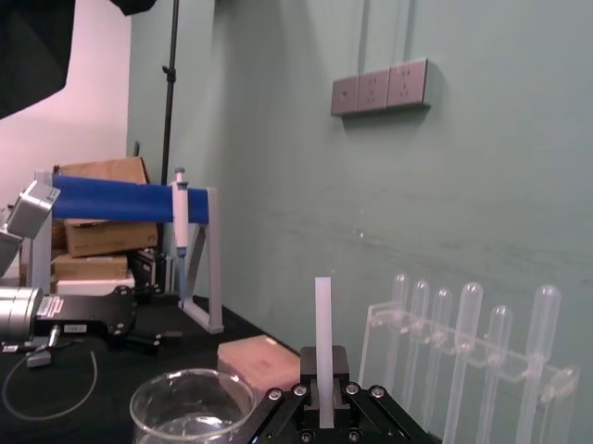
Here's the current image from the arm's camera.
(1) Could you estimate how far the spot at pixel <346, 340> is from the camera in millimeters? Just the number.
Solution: 918
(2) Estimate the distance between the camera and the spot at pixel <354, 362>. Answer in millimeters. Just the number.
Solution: 897
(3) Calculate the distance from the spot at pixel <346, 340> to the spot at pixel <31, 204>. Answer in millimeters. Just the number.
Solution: 761
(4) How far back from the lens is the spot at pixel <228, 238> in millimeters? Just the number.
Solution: 1401
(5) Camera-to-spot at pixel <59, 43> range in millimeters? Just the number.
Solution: 1120
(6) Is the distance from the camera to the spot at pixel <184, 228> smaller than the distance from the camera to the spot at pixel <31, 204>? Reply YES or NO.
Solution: NO
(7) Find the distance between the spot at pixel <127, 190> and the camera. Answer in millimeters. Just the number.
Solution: 618
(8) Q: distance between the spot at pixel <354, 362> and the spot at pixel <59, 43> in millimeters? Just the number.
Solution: 1281
